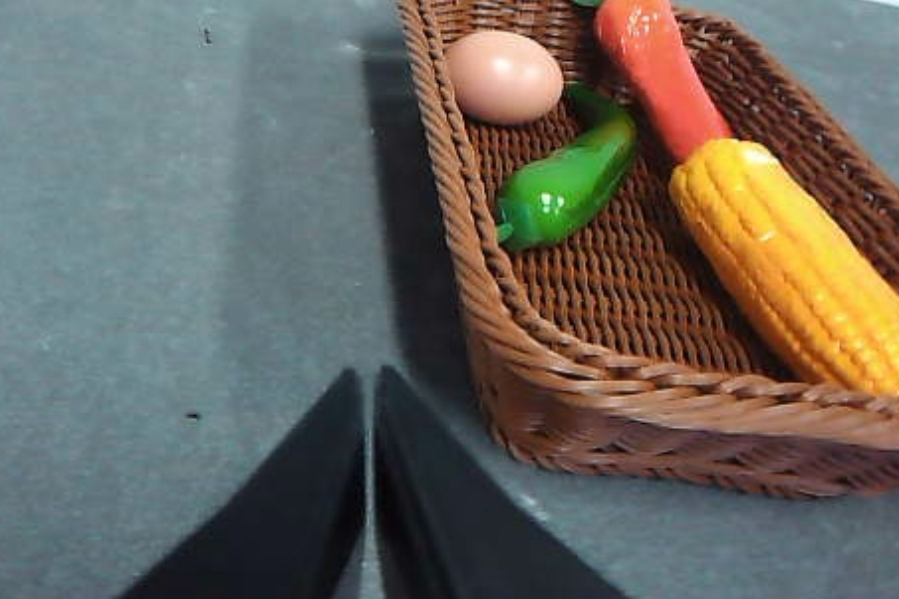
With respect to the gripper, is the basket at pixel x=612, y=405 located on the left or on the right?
right
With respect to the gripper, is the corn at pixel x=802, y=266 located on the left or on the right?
right
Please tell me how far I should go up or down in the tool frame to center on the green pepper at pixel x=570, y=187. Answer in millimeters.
down: 53 mm
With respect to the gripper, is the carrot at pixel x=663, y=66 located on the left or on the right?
right
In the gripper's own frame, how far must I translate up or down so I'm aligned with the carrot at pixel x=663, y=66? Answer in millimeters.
down: 29 mm
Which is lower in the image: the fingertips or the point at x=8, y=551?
the point at x=8, y=551
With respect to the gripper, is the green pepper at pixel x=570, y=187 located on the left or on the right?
right
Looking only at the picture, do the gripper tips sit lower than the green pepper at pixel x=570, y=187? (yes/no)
yes
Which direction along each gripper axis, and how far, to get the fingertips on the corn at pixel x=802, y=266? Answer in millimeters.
right: 149 mm, down: 69 mm, forward: 179 mm
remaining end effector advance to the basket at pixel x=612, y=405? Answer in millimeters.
82 mm
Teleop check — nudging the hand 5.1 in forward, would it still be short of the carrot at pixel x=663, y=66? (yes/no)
yes
